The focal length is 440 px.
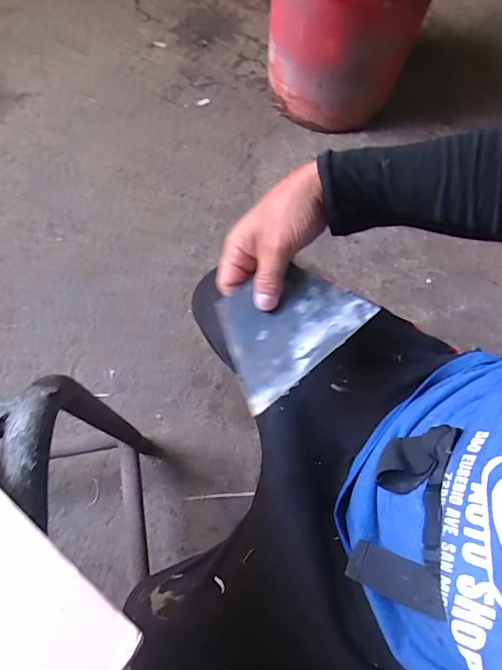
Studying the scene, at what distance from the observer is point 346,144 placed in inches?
37.62

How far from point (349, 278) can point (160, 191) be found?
412 mm

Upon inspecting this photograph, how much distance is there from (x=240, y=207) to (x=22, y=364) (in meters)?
0.496

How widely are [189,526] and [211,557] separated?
0.214m

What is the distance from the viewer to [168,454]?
0.720m

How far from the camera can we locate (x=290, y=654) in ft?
1.341

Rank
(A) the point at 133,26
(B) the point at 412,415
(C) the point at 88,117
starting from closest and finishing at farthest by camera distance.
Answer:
1. (B) the point at 412,415
2. (C) the point at 88,117
3. (A) the point at 133,26

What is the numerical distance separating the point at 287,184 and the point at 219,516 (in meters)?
0.522

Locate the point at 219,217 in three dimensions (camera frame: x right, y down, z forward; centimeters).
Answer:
(-6.1, -22.9, 86.2)

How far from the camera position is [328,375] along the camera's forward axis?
19.24 inches

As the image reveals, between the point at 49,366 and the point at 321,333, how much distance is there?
0.549 meters

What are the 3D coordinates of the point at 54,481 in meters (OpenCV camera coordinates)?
(-0.312, 0.232, 0.696)

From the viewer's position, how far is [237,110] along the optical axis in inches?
36.81

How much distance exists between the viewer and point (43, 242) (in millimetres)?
834

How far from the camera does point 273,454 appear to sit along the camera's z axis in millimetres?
484

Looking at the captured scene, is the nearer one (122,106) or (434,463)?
(434,463)

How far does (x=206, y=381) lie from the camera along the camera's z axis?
2.495 ft

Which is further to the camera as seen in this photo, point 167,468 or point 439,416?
point 167,468

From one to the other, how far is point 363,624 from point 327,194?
0.394 m

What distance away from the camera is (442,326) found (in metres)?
0.812

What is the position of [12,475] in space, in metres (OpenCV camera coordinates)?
(-0.131, 0.077, 0.241)

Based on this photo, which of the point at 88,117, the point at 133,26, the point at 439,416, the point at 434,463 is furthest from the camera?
the point at 133,26

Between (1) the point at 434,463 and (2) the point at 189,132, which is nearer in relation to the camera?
(1) the point at 434,463
